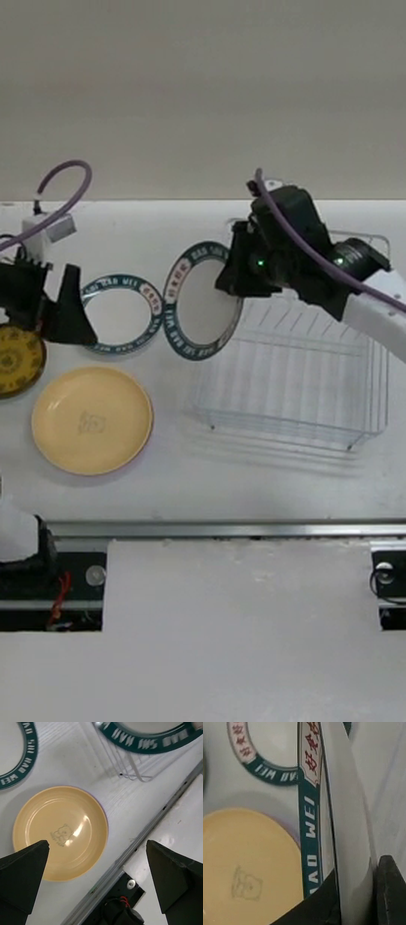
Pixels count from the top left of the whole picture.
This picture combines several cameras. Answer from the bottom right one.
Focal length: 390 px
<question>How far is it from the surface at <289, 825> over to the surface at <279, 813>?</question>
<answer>0.9 inches</answer>
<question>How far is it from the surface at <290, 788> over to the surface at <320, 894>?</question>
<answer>15.6 inches</answer>
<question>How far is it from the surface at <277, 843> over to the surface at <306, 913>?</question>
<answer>16.0 inches</answer>
